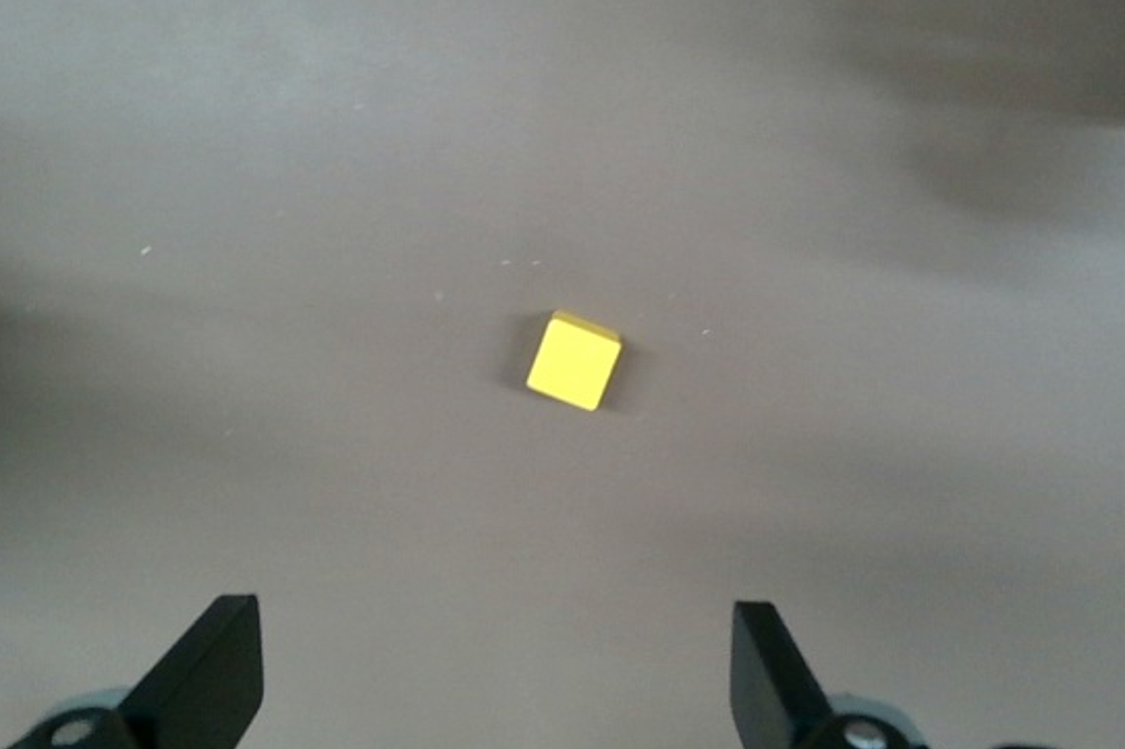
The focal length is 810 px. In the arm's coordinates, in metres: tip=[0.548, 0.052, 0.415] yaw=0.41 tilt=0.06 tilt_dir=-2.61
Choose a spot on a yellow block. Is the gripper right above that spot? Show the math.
Yellow block: pixel (578, 351)
Spot straight below the gripper: (572, 346)
Offset right in the picture ≈ 0.004 m
Offset up in the picture ≈ -0.003 m
Picture right, in the arm's axes = (cos(yaw), sin(yaw)) = (cos(0.41), sin(0.41)) = (0.917, 0.399)
Picture up, in the arm's axes = (-sin(yaw), cos(yaw)) = (-0.399, 0.917)
Move = offset right × picture right + offset up × picture up = 0.004 × (0.917, 0.399) + (-0.003) × (-0.399, 0.917) = (0.005, -0.001) m
Target = tip + move = (0.548, 0.052) + (0.005, -0.001) = (0.553, 0.051) m
Distance to move = √(0.005² + (-0.001)²) = 0.005 m
Lined up (within 0.02 m)? 0.005 < 0.02, so yes
